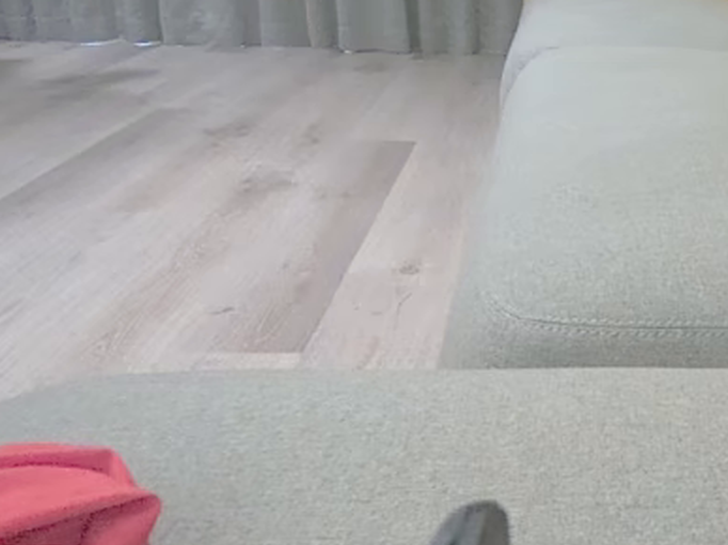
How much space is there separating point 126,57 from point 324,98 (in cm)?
102.0

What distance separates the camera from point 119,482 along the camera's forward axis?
12.43 inches

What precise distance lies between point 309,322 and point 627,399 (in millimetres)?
1092

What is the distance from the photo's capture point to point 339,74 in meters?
3.435

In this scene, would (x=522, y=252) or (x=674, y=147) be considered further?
(x=674, y=147)

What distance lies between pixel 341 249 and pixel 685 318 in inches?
48.30

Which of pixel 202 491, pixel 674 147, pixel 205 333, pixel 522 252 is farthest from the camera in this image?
pixel 205 333

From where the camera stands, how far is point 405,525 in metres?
0.338

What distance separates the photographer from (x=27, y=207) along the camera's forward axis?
209.7 centimetres

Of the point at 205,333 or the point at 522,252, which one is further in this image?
the point at 205,333

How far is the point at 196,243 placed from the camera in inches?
73.45

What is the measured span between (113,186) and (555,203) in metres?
1.597

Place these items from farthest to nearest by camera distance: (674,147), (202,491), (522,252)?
(674,147) > (522,252) > (202,491)

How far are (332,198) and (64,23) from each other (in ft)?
7.800

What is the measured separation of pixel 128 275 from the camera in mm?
1717

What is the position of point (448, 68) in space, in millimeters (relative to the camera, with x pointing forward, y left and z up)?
(3526, -312, 721)

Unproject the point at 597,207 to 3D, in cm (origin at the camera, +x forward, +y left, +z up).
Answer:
(74.4, -18.1, 5.6)

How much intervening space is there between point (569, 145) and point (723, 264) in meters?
0.326

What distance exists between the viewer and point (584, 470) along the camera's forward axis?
0.357 m

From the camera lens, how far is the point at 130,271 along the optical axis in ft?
5.689

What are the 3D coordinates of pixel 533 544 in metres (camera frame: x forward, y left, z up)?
(0.313, -0.055, -0.093)

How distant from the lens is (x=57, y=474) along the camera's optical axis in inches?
12.43
